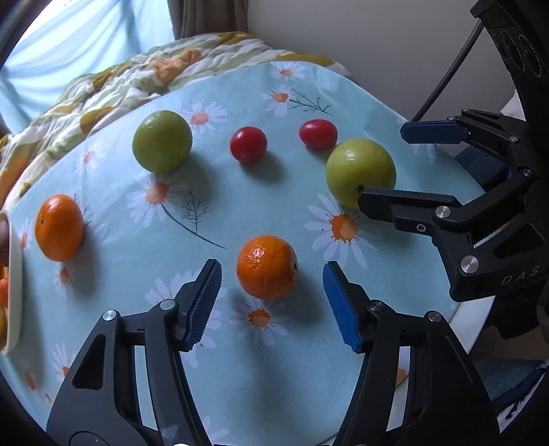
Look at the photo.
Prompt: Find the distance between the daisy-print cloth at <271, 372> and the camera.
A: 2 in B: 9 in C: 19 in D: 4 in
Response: D

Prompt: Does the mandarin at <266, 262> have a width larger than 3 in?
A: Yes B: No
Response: B

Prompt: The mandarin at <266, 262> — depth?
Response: 4 in

